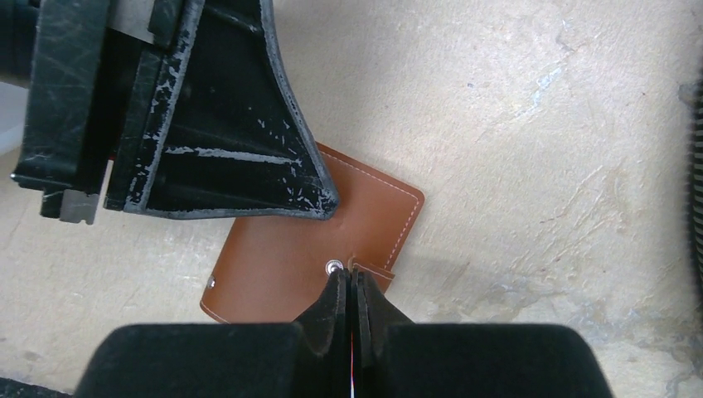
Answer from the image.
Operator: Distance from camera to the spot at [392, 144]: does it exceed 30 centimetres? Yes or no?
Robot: No.
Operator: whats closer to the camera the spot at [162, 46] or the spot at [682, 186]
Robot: The spot at [162, 46].
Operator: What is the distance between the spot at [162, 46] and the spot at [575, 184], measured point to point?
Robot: Around 18.7 centimetres.
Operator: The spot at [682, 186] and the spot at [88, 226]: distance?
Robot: Around 31.2 centimetres.
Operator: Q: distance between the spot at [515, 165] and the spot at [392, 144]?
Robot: Around 6.3 centimetres.
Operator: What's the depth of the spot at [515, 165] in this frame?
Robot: Around 18.1 centimetres.
